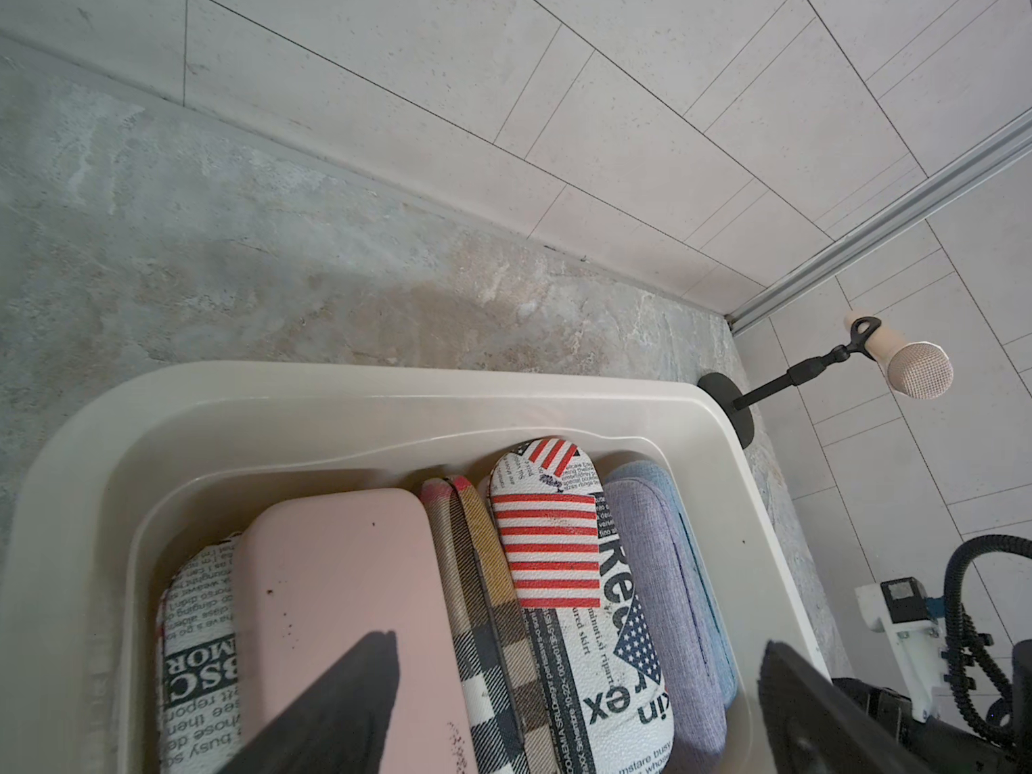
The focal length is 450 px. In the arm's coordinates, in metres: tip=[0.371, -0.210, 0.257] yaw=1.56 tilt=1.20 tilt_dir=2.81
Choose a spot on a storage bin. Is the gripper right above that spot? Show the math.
Storage bin: at (203, 442)
Spot straight below the gripper: (311, 700)
Error right in the image ~ -0.083 m
Error up in the image ~ 0.055 m
Image right, in the arm's axes = (cos(yaw), sin(yaw)) = (cos(1.56), sin(1.56)) = (0.011, 1.000)
Image up, in the arm's axes = (-sin(yaw), cos(yaw)) = (-1.000, 0.011)
Move = error right * image right + error up * image up = -0.083 * (0.011, 1.000) + 0.055 * (-1.000, 0.011) = (-0.056, -0.082) m
Target = tip + move = (0.371, -0.210) + (-0.056, -0.082) = (0.315, -0.292) m
Length of the move = sqrt((-0.056)**2 + (-0.082)**2) = 0.099 m
Lined up (within 0.02 m)? 0.099 >= 0.02, so no
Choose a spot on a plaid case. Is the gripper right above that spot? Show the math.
Plaid case: at (491, 716)
Spot straight below the gripper: (311, 700)
Error right in the image ~ 0.041 m
Error up in the image ~ -0.009 m
Image right, in the arm's axes = (cos(yaw), sin(yaw)) = (cos(1.56), sin(1.56)) = (0.011, 1.000)
Image up, in the arm's axes = (-sin(yaw), cos(yaw)) = (-1.000, 0.011)
Move = error right * image right + error up * image up = 0.041 * (0.011, 1.000) + (-0.009) * (-1.000, 0.011) = (0.009, 0.041) m
Target = tip + move = (0.371, -0.210) + (0.009, 0.041) = (0.380, -0.169) m
Length of the move = sqrt(0.009**2 + 0.041**2) = 0.042 m
Lined up (within 0.02 m)? 0.042 >= 0.02, so no
